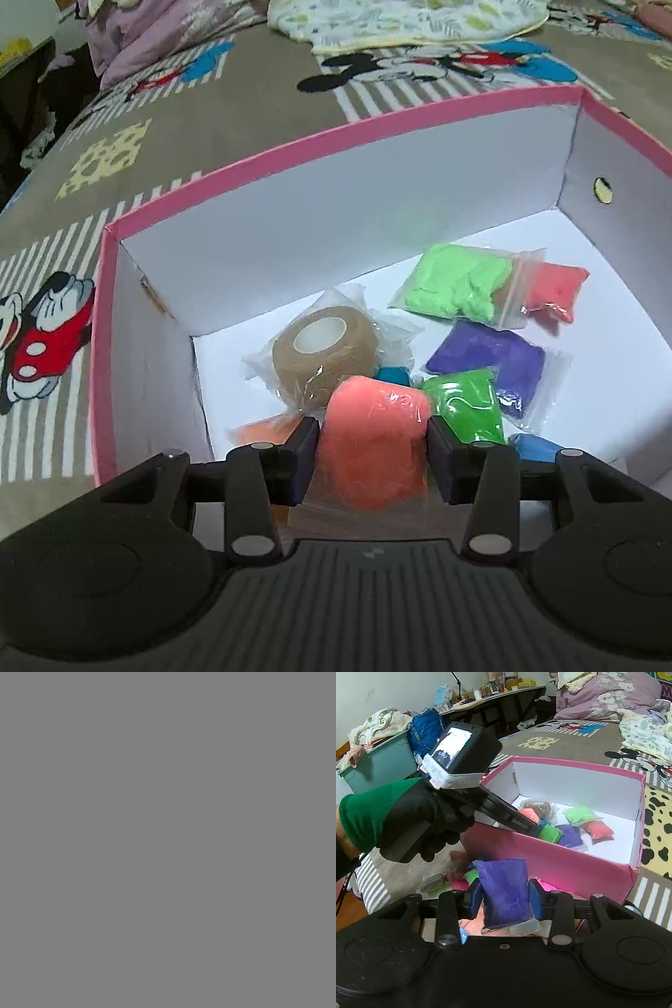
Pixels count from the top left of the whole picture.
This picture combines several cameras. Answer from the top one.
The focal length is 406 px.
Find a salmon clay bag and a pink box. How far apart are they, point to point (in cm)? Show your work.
Salmon clay bag: at (373, 446), depth ≈ 14.4 cm
Pink box: at (354, 132), depth ≈ 17.8 cm
Gap in the image plane ≈ 13.7 cm
Depth gap = 17.8 − 14.4 = 3.4 cm
Distance = √(gap in the image plane² + depth gap²) = √(13.7² + 3.4²) = 14.1 cm
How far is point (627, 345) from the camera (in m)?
0.212
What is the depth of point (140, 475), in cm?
7.8
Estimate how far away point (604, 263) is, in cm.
24.5
